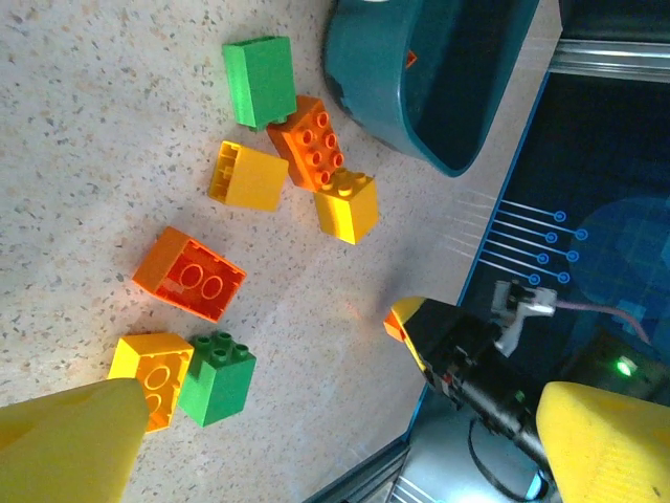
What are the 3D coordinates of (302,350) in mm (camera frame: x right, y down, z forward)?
(-28, 84, 346)

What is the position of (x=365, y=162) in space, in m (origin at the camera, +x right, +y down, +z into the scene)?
(0.025, -0.070, 0.327)

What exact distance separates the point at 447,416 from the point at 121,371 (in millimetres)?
645

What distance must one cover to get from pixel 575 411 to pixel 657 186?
0.68 metres

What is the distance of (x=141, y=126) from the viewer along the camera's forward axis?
0.18m

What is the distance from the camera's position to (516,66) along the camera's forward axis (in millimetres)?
527

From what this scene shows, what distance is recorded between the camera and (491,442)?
67.1 centimetres

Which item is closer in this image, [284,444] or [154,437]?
[154,437]

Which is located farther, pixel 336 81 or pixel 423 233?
pixel 423 233

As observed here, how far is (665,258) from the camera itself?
1.896 feet

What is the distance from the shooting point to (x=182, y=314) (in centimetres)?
23.2

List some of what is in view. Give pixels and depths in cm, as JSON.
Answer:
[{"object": "orange brick", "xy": [191, 272], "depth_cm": 20.2}, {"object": "green brick", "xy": [260, 81], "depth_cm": 20.1}]

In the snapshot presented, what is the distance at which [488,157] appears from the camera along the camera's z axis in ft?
1.84

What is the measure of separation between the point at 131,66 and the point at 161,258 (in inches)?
3.29

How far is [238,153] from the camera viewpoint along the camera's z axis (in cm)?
22.0

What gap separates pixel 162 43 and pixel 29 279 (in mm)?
113

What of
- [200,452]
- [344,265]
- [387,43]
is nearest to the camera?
[387,43]

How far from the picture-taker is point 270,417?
0.34 metres
